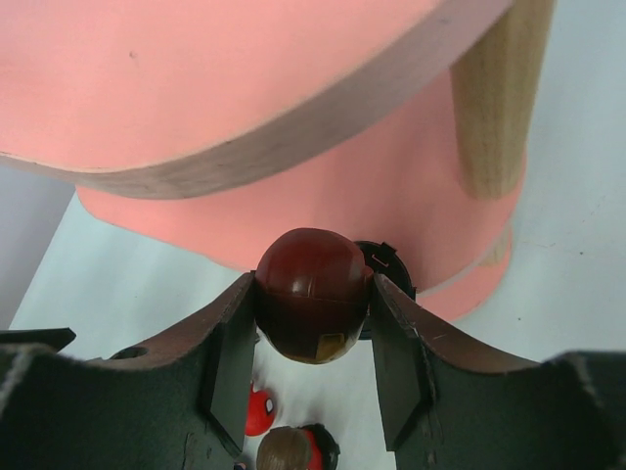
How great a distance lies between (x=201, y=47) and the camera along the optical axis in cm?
7.4

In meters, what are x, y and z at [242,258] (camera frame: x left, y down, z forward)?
(0.051, 0.014, 0.259)

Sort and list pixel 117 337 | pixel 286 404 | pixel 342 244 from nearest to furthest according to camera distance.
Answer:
pixel 342 244 → pixel 286 404 → pixel 117 337

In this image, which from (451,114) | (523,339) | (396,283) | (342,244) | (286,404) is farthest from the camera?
(286,404)

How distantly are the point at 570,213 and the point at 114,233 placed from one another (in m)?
0.613

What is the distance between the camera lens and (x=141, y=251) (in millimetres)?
568

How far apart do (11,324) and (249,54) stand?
0.779 m

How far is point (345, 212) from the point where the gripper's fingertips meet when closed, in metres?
0.097

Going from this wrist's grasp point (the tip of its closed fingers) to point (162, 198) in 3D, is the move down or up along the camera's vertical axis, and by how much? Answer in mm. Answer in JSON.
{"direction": "up", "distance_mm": 26}

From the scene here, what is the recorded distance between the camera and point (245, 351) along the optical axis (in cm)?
11.6

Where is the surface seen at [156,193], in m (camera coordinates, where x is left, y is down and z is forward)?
(0.035, -0.010, 0.083)

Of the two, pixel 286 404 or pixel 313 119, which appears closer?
pixel 313 119

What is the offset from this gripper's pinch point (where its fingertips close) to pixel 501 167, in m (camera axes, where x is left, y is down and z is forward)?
(-0.087, -0.049, 0.027)

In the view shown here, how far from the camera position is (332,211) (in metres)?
0.243

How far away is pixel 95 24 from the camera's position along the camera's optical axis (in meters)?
0.093

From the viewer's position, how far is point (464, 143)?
169mm

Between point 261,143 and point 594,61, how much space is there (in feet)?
1.572

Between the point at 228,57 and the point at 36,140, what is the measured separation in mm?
53

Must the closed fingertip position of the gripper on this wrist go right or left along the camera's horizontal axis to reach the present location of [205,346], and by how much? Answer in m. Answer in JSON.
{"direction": "left", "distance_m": 0.022}

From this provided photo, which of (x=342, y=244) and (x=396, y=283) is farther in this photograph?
(x=396, y=283)

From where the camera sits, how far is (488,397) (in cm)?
4.7

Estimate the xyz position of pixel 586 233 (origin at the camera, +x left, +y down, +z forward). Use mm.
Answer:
(-252, -4, 355)

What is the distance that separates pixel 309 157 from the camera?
7.4cm

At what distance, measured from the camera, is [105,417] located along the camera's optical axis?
0.047m

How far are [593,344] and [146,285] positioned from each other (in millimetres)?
530

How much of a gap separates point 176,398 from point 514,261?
377 millimetres
